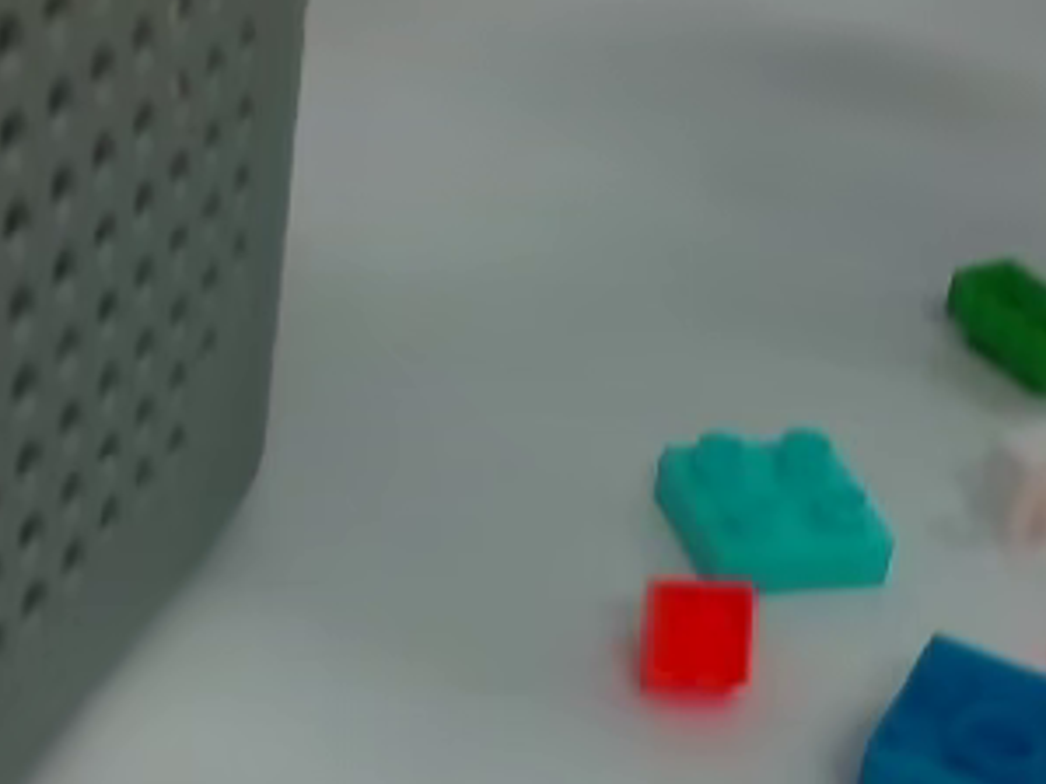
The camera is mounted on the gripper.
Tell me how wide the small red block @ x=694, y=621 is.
1.6cm

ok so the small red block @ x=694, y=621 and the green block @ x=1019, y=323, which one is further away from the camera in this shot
the green block

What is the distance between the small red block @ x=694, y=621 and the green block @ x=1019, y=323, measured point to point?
12.4cm

